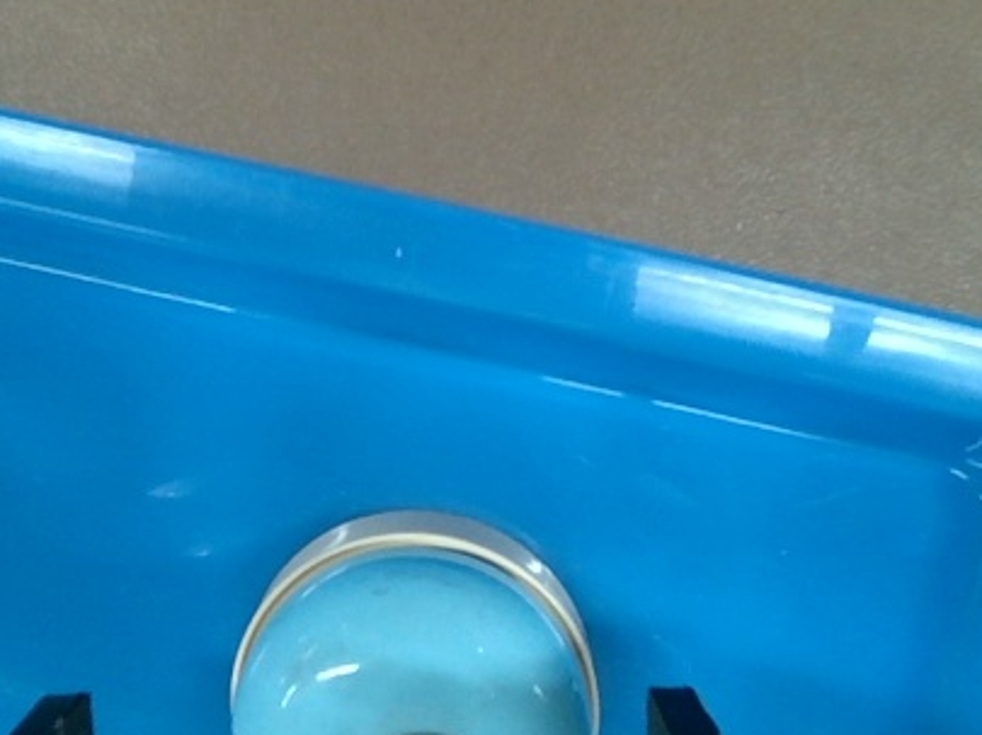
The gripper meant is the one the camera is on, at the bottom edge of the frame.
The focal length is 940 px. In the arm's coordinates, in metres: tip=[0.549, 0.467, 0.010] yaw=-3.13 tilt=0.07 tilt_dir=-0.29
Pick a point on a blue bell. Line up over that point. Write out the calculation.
Blue bell: at (410, 714)
Going straight down, the gripper lands at: (370, 706)
Offset right in the picture ~ 0.009 m
Offset up in the picture ~ 0.011 m
Picture right, in the arm's axes = (cos(yaw), sin(yaw)) = (cos(-3.13), sin(-3.13)) = (-1.000, -0.012)
Picture up, in the arm's axes = (-sin(yaw), cos(yaw)) = (0.012, -1.000)
Move = offset right * picture right + offset up * picture up = 0.009 * (-1.000, -0.012) + 0.011 * (0.012, -1.000) = (-0.009, -0.011) m
New position = tip + move = (0.549, 0.467) + (-0.009, -0.011) = (0.540, 0.456) m
Distance to move = sqrt((-0.009)**2 + (-0.011)**2) = 0.014 m
Lined up before the move (within 0.02 m)? 0.014 < 0.02, so yes
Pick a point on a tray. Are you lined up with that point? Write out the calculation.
Tray: at (381, 268)
Going straight down, the gripper lands at: (370, 706)
Offset right in the picture ~ 0.005 m
Offset up in the picture ~ 0.076 m
Picture right, in the arm's axes = (cos(yaw), sin(yaw)) = (cos(-3.13), sin(-3.13)) = (-1.000, -0.012)
Picture up, in the arm's axes = (-sin(yaw), cos(yaw)) = (0.012, -1.000)
Move = offset right * picture right + offset up * picture up = 0.005 * (-1.000, -0.012) + 0.076 * (0.012, -1.000) = (-0.004, -0.076) m
New position = tip + move = (0.549, 0.467) + (-0.004, -0.076) = (0.545, 0.391) m
Distance to move = sqrt((-0.004)**2 + (-0.076)**2) = 0.076 m
Lined up (within 0.02 m)? 0.076 >= 0.02, so no
